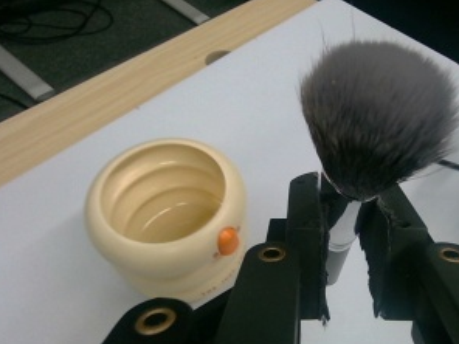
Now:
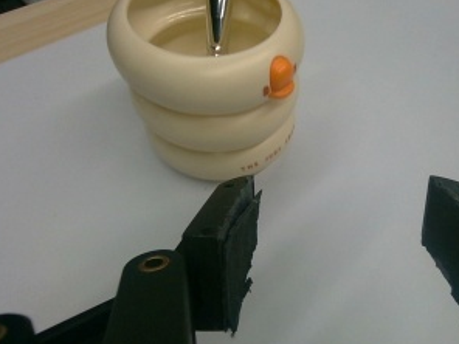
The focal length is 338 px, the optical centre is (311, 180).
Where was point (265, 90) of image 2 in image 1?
[215, 255]
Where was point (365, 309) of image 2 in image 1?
out of view
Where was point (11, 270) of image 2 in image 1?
out of view
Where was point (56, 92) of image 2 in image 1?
[33, 225]
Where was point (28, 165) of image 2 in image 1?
[11, 304]
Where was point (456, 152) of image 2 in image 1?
hidden
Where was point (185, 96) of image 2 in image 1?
[150, 271]
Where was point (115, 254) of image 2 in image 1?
out of view
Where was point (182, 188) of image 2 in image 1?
hidden
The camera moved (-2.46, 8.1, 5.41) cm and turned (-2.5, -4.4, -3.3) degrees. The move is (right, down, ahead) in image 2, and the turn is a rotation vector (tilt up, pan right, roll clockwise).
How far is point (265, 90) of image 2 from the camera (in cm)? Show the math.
In image 1: (215, 255)
Lens distortion: small
Corrected for the turn = (215, 255) rotated by (2.5, 4.4, 3.3) degrees = (240, 234)
Shift in y = 234 - 90 = 144 px
Pixels from centre = 234 - 180 = 54 px
Depth = (focal length · move down - pixels from centre · move ahead) / shift = (338 · 8.1 - 54 · 5.41) / 144 = (2737.8 - 292.14) / 144 = 2445.66 / 144 = 17.0 cm
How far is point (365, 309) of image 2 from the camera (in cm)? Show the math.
In image 1: out of view, so can't triangulate
Depth ≈ 20.4 cm
